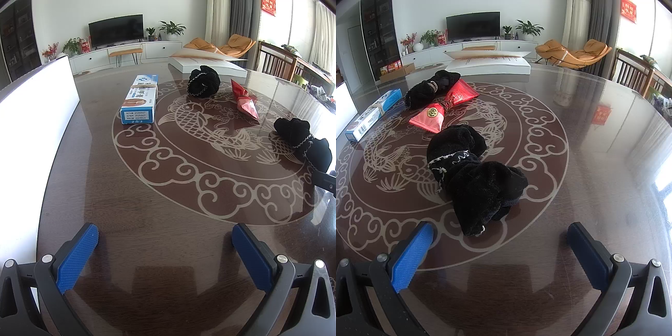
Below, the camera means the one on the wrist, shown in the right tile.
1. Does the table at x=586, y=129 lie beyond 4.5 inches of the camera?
yes
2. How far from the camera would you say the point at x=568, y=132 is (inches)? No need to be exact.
7
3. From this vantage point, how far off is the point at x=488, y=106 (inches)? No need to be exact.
9
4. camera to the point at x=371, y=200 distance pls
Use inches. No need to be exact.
5
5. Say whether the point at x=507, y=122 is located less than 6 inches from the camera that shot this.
no
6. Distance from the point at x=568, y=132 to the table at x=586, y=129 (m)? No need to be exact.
0.04
